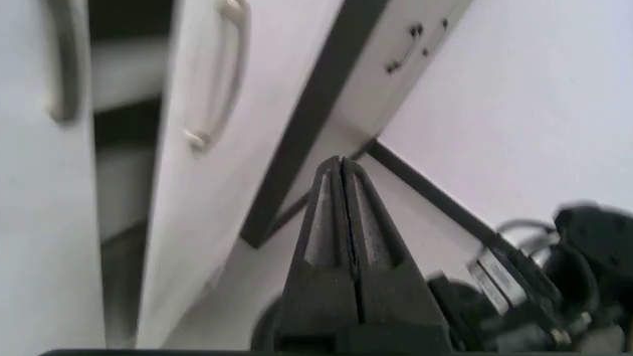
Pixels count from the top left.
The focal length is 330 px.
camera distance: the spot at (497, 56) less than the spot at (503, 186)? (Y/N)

Y.

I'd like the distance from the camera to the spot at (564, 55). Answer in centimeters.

Around 98.0 cm.

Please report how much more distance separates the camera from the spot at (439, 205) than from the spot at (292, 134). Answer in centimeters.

Around 75.4 cm.

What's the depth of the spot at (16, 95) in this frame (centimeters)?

Around 17.5 cm.

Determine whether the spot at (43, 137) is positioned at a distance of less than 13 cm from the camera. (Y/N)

N.

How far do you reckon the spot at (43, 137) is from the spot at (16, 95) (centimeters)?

Around 3.2 cm.

